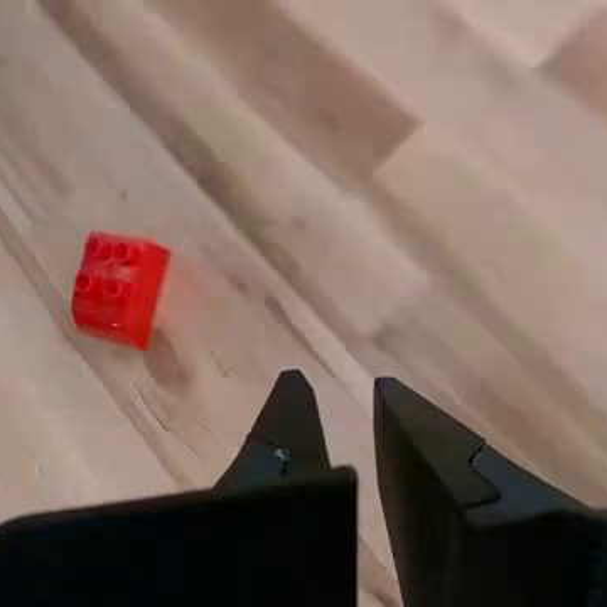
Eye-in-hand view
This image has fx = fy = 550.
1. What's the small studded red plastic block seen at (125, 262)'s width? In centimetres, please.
That'd be about 3.6cm.
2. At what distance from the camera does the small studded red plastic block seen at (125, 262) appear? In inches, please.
9.3in, roughly.
